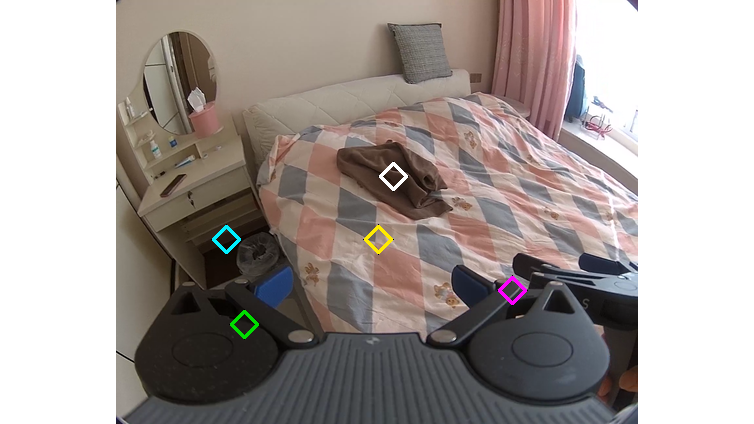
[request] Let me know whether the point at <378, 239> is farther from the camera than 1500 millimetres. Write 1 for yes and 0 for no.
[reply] 0
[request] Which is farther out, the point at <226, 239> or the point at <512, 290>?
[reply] point at <226, 239>
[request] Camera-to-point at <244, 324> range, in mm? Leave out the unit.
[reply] 60
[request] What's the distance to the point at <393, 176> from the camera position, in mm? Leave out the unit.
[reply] 769
